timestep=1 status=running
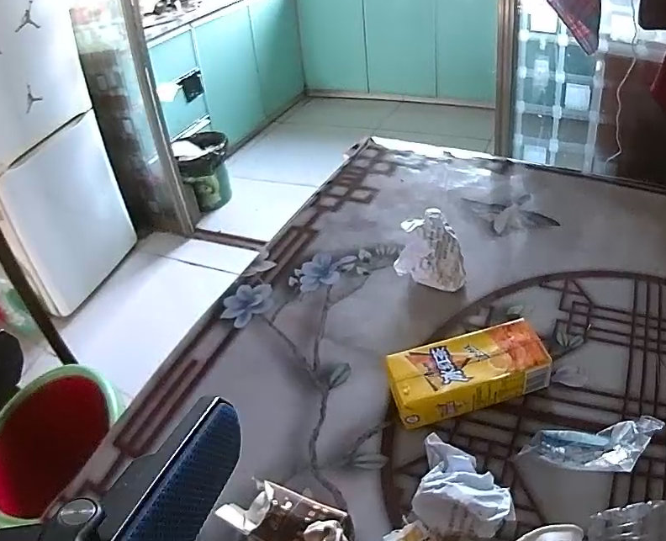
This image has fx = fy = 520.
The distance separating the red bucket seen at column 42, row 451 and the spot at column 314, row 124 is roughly 2389 mm.
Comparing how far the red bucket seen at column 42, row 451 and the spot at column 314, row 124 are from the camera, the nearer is the red bucket seen at column 42, row 451.
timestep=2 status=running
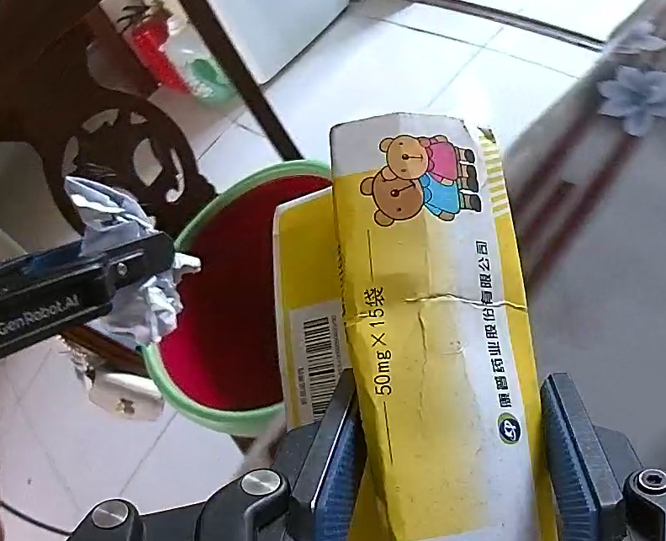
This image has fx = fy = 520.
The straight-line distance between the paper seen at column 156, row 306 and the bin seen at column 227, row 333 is 325 mm.
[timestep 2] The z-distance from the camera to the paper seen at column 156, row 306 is 240 mm.
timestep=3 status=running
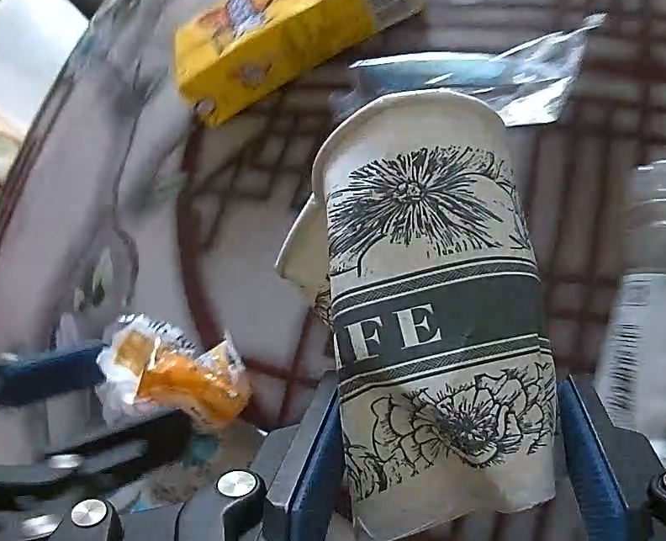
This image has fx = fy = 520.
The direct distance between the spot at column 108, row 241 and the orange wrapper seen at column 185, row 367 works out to 154 mm.
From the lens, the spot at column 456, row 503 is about 95 mm away.
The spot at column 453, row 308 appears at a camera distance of 102 mm.
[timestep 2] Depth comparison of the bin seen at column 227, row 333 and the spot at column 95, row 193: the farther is the bin seen at column 227, row 333.
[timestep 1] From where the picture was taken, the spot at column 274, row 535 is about 336 mm away.
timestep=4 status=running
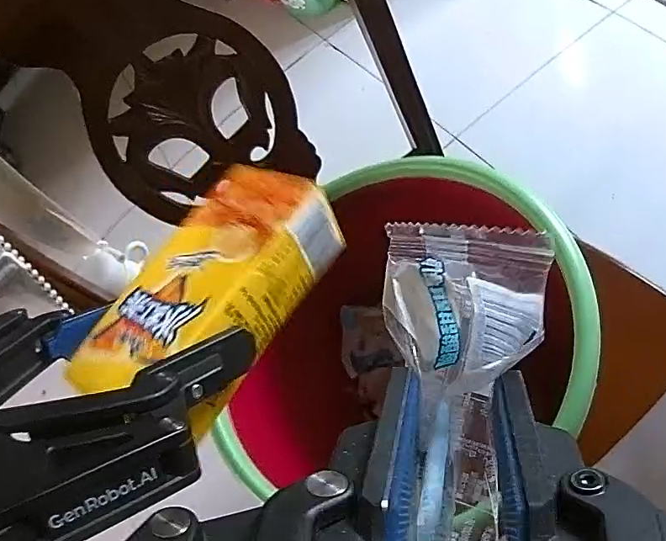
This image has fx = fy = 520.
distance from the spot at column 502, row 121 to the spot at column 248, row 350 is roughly 1070 mm
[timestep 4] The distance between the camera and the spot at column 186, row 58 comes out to 363 mm.
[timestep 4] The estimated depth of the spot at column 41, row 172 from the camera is 1798 mm.
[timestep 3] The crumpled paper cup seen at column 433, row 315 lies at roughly 102 mm from the camera.
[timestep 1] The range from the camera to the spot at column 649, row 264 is 511 mm.
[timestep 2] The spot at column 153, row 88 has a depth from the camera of 2007 mm.
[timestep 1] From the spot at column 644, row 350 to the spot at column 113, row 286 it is 1898 mm.
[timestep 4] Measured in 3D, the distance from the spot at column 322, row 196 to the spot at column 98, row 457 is 147 mm.
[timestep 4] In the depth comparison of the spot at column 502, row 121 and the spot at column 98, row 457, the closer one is the spot at column 98, row 457.
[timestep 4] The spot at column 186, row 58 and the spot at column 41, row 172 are 1798 mm apart.
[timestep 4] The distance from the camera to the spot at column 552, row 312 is 287 mm.
